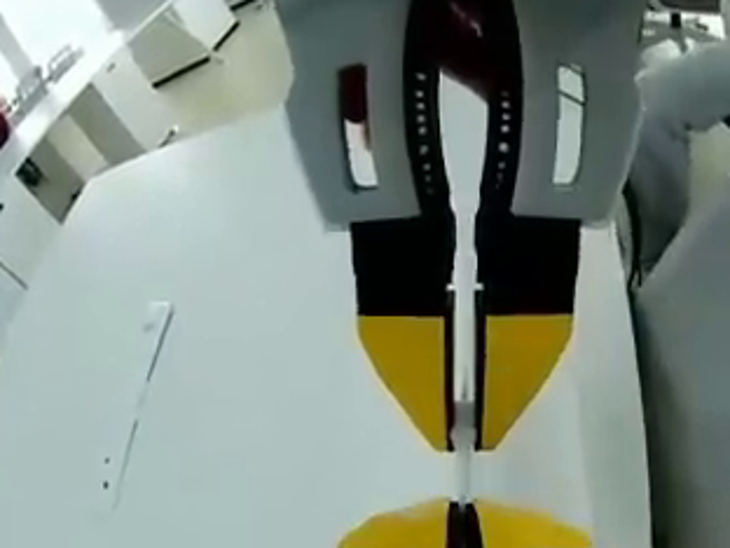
**Question:** In this picture, how far from the camera is the surface at [111, 87] (feet)? No need to be exact. Leave out the unit.
**Answer:** 9

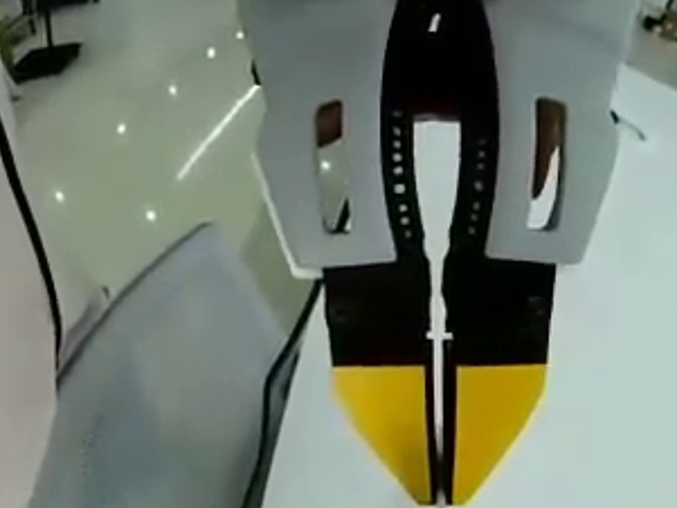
**Question:** In this picture, how far from the camera is the surface at [583, 497] (feet)? No need to be exact. Leave out the unit.
**Answer:** 1

